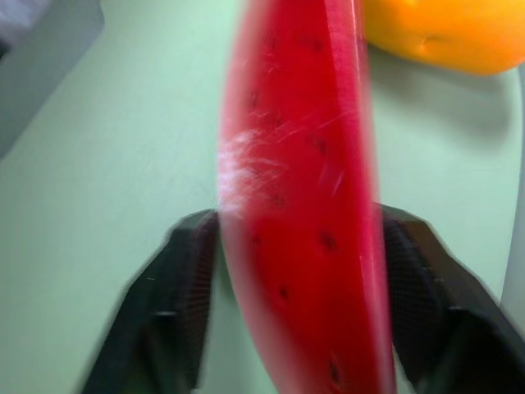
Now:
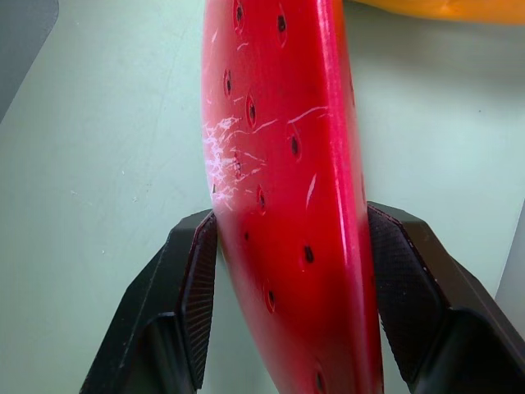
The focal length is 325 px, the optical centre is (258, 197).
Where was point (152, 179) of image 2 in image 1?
[177, 176]
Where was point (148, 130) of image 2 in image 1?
[177, 132]
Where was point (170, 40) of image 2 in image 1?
[202, 58]
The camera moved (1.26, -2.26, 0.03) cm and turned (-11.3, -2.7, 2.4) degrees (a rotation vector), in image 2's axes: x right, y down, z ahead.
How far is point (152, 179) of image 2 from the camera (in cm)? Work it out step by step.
Same point in image 1: (177, 176)
Lens distortion: small
With the camera's turn undone = (177, 176) rotated by (11.3, 2.7, -2.4) degrees = (189, 114)
Disparity in y = 114 - 179 = -65 px
Pixels from centre = 114 - 197 = -83 px
Depth = (focal length * move down - pixels from centre * move ahead) / disparity = (325 * (-2.26) - (-83) * 0.03) / (-65) = (-734.5 - (-2.49)) / (-65) = -732.01 / (-65) = 11.3 cm
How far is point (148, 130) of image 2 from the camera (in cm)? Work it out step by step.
Same point in image 1: (177, 132)
Lens distortion: small
With the camera's turn undone = (177, 132) rotated by (11.3, 2.7, -2.4) degrees = (185, 66)
Disparity in y = 66 - 130 = -64 px
Pixels from centre = 66 - 197 = -131 px
Depth = (focal length * move down - pixels from centre * move ahead) / disparity = (325 * (-2.26) - (-131) * 0.03) / (-64) = (-734.5 - (-3.93)) / (-64) = -730.57 / (-64) = 11.4 cm
